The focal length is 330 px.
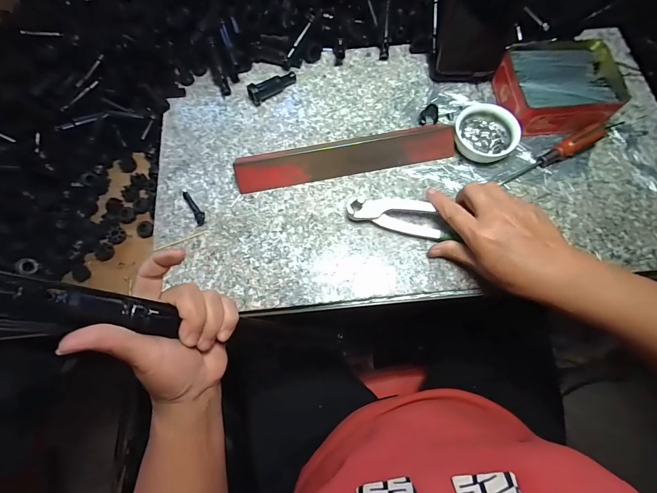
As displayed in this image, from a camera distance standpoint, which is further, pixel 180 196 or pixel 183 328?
pixel 180 196

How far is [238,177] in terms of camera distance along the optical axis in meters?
0.384

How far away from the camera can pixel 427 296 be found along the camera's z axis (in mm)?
352

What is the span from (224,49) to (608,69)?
48.0 cm

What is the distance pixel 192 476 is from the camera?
0.265m

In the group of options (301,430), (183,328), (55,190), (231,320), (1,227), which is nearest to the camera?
(183,328)

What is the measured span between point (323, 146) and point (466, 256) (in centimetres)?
21.0

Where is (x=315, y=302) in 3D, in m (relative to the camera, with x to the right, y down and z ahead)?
(-0.014, 0.059, 0.349)

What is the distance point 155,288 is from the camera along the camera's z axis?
26.6cm

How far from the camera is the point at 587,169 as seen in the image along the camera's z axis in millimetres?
401

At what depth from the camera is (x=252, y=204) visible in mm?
388

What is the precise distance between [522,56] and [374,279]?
0.341 metres

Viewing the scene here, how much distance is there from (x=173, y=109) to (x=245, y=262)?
0.238 metres

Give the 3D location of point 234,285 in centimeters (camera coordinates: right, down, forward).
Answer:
(-10.1, 4.2, 35.6)

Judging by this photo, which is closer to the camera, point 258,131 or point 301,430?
point 258,131

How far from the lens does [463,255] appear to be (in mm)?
339

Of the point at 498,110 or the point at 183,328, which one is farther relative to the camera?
the point at 498,110

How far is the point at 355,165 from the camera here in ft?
1.307

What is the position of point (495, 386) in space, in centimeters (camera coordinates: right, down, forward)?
(25.2, 21.1, 50.0)

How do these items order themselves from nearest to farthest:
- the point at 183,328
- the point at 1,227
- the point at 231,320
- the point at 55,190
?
the point at 183,328 → the point at 231,320 → the point at 1,227 → the point at 55,190

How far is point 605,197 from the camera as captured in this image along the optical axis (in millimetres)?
389

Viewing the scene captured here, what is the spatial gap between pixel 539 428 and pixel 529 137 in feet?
1.308

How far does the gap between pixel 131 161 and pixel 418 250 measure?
15.33 inches
